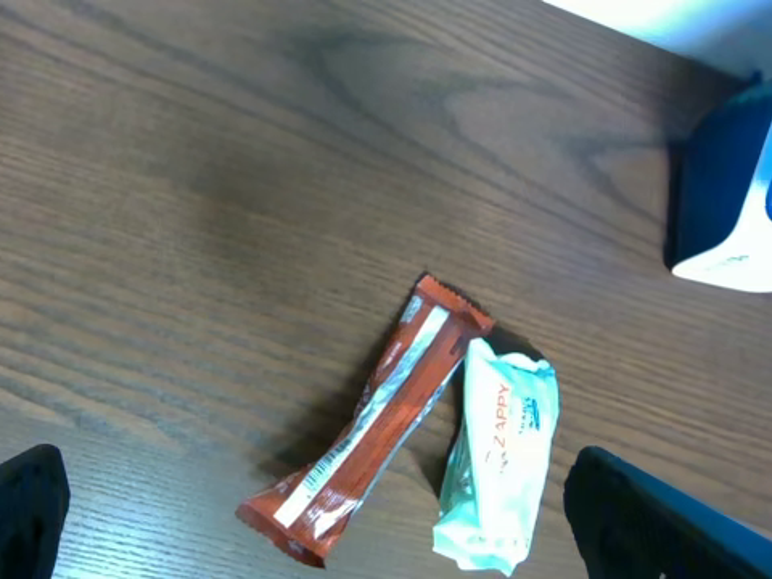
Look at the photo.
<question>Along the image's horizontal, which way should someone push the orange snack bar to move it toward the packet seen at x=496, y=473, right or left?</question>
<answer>right</answer>
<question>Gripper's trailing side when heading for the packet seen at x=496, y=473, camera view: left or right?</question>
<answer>left</answer>
